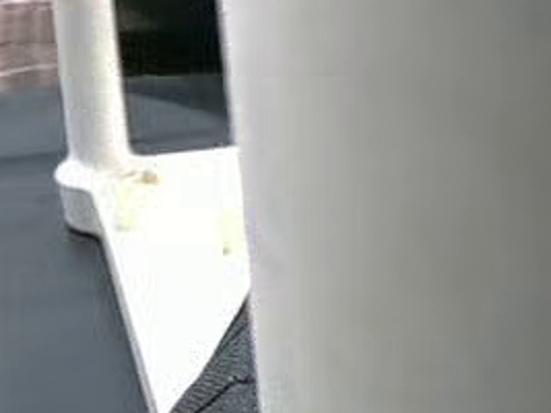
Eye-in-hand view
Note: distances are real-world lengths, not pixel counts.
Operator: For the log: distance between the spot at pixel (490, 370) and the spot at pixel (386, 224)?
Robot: around 10 millimetres
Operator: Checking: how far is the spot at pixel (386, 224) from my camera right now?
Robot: around 43 millimetres
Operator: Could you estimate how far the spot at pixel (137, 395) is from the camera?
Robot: around 423 millimetres
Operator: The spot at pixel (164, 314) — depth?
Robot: around 423 millimetres
